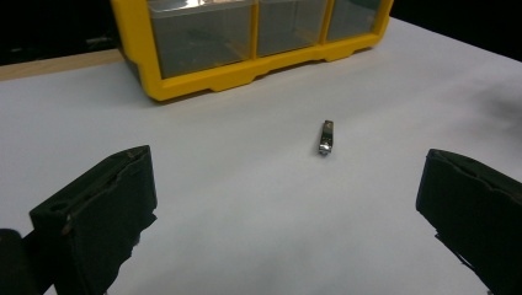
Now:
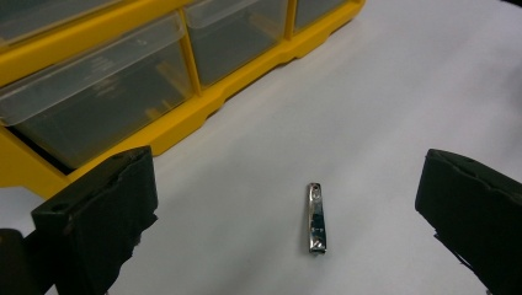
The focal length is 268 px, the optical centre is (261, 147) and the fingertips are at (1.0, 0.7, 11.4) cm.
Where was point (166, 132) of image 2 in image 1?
[228, 73]
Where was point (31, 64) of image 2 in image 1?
out of view
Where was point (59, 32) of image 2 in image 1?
out of view
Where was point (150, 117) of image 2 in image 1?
[217, 62]
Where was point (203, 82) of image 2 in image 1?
[258, 52]
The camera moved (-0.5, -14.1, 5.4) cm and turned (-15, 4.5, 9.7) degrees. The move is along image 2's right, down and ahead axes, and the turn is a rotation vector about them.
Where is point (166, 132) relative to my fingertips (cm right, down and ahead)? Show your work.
Match in image 1: (228, 73)
Lens distortion: small
Without the rotation = (228, 73) rotated by (15, -4.5, -9.7) degrees = (181, -2)
Shift in y = -2 - 132 = -134 px
Pixels from centre = -2 - 147 = -149 px
Depth = (focal length × move down - pixels from centre × move ahead) / shift = (268 × (-14.1) - (-149) × 5.4) / (-134) = (-3778.8 - (-804.6)) / (-134) = -2974.2 / (-134) = 22.2 cm
Right of the camera = (x - centre x) × depth / focal length = (166 - 261) × 22.2 / 268 = -7.9 cm
Down from the camera = (y - centre y) × depth / focal length = (132 - 147) × 22.2 / 268 = -1.2 cm
Offset = (right, down, depth) - fingertips = (-7.9, -1.2, 22.2) - (1.0, 0.7, 11.4) = (-8.9, -1.9, 10.8) cm
Between the fingers? no
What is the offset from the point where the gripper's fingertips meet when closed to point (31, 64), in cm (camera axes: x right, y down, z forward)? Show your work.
Match in image 1: out of view, so can't triangulate
Estimated depth ≈ 13.3 cm
Right of the camera = (x - centre x) × depth / focal length = (31 - 261) × 13.3 / 268 = -11.4 cm
Down from the camera = (y - centre y) × depth / focal length = (64 - 147) × 13.3 / 268 = -4.1 cm
Offset = (right, down, depth) - fingertips = (-11.4, -4.1, 13.3) - (1.0, 0.7, 11.4) = (-12.4, -4.8, 1.9) cm
Between the fingers? no
